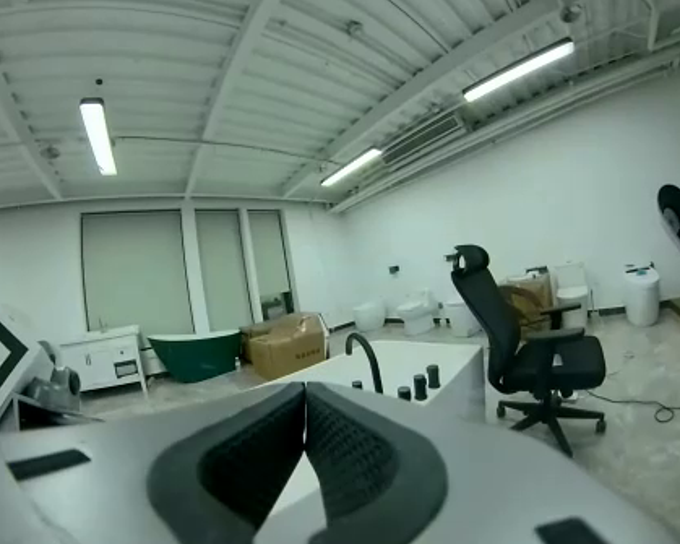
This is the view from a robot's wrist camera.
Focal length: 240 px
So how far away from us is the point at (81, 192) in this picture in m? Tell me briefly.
Looks like 2.23 m.
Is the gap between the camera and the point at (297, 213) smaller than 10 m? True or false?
True.
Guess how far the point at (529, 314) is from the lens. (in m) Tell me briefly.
Estimated at 2.23 m.
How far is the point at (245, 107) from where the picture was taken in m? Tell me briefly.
It's roughly 2.12 m from the lens.
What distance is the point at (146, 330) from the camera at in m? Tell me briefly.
About 2.89 m.
